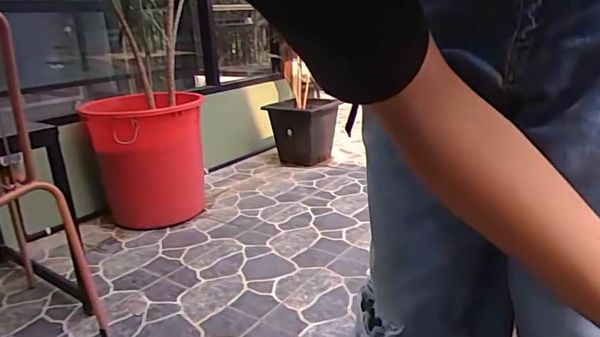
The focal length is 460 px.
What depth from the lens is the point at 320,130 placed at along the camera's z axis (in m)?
2.39

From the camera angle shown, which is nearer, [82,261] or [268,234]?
[82,261]

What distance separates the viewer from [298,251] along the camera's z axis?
158.6cm

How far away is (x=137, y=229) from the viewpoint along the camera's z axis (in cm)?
182.1

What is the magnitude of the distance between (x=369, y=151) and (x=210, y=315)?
2.993 ft

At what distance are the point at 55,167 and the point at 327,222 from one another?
97.7cm

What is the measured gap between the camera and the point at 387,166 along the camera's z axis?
46.6 cm

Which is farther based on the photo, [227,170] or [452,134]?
[227,170]

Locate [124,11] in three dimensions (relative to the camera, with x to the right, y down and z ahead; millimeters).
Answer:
(-707, -633, 1837)

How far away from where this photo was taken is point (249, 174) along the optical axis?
2401 mm

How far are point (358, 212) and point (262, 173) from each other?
71.7 centimetres

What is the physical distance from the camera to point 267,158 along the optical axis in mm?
2733

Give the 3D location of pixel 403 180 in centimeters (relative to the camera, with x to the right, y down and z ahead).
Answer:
(10.1, 1.1, 44.5)

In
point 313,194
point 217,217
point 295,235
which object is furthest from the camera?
point 313,194

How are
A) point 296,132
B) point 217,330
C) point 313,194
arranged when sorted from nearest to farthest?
point 217,330 < point 313,194 < point 296,132

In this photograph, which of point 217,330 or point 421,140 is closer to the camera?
point 421,140

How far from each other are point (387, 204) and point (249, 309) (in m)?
0.89

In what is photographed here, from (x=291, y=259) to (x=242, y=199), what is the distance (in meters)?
0.58

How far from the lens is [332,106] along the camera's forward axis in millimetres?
2445

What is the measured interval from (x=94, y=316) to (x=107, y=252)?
1.500ft

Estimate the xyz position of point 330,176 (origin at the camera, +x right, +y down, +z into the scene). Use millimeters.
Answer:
(156, 41, 2294)

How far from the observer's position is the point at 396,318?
47.5cm

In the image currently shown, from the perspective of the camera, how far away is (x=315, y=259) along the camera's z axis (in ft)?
4.98
